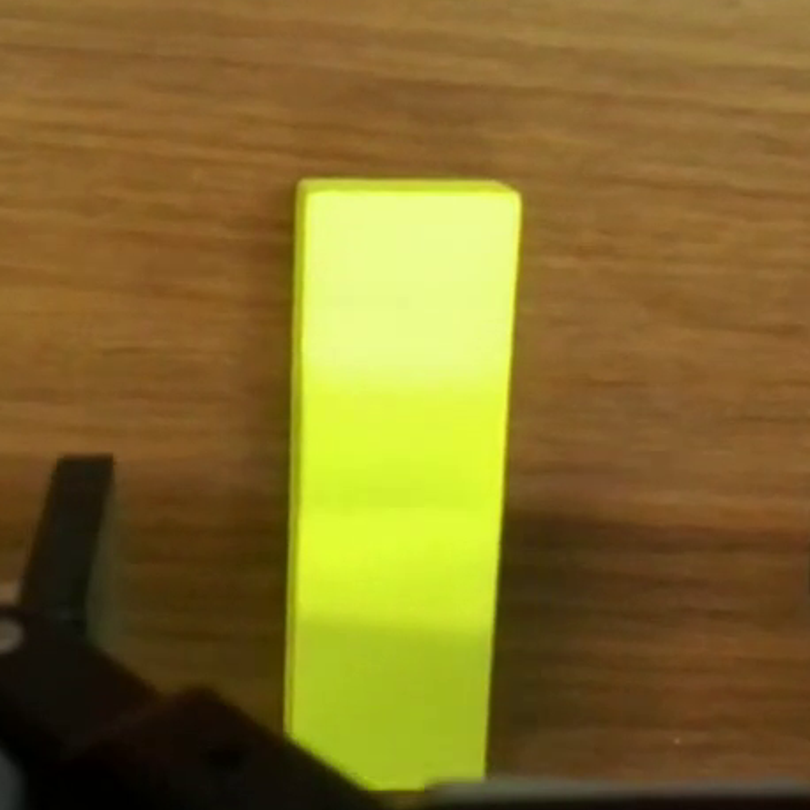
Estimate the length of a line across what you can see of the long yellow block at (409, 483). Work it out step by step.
True size ≈ 3.0 cm
Edges: (293, 479), (503, 488)
Apparent size = √((503 − 293)² + (488 − 479)²) = 210 px
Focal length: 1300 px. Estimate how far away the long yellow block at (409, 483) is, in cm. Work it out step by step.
Depth = focal length × true size ÷ apparent size = 1300 × 3.0 ÷ 210 = 18.6 cm
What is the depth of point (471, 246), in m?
0.174
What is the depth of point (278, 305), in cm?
19.0
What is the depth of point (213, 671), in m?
0.204
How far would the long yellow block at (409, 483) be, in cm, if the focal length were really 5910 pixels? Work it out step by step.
Depth = focal length × true size ÷ apparent size = 5910 × 3.0 ÷ 210 = 84.4 cm
